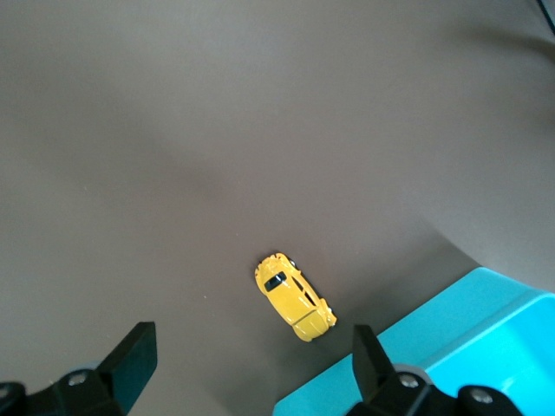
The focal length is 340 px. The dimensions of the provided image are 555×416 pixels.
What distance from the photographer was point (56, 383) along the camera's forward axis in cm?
10.4

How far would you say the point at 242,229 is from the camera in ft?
1.232

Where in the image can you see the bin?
(469, 347)

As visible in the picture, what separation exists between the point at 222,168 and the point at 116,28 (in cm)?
18.0

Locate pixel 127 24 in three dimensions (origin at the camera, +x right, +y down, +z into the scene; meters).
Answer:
(-0.157, -0.191, 0.343)

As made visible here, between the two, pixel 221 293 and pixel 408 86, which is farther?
pixel 221 293

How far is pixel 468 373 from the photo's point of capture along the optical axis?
391 millimetres

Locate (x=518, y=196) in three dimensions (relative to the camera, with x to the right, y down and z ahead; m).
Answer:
(0.253, -0.014, 0.353)

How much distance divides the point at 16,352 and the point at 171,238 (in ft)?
0.843

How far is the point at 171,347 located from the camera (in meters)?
0.406

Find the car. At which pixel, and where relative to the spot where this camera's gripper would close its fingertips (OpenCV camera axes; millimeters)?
(295,298), offset (27, 34, 188)

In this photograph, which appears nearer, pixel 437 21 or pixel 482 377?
pixel 437 21

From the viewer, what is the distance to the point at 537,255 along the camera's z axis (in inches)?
14.27

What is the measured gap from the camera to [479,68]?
33.3 centimetres

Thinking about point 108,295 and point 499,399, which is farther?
point 108,295

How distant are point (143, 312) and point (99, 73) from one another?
274 millimetres

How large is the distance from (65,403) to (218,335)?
32.0 centimetres

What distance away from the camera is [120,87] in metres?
0.355

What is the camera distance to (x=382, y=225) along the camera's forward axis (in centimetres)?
36.6
